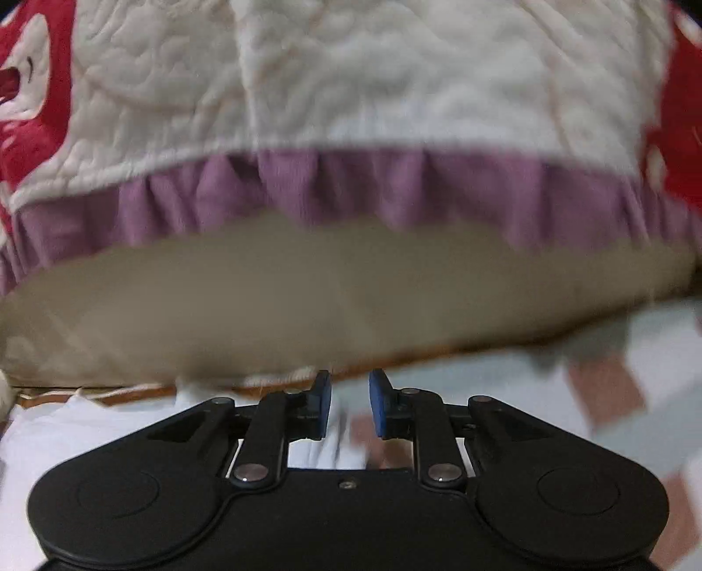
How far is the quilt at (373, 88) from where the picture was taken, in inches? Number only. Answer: 5.1
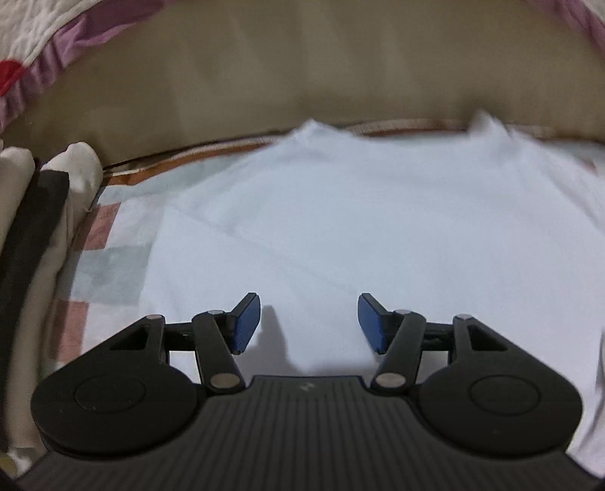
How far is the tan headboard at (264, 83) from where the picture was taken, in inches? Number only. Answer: 10.1
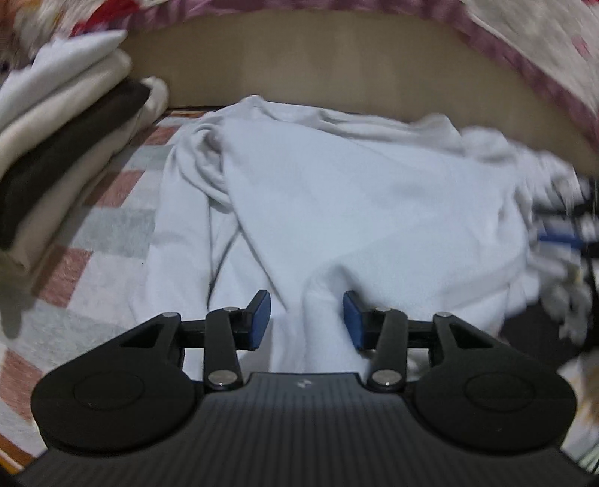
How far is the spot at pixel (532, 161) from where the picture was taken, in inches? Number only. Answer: 14.7
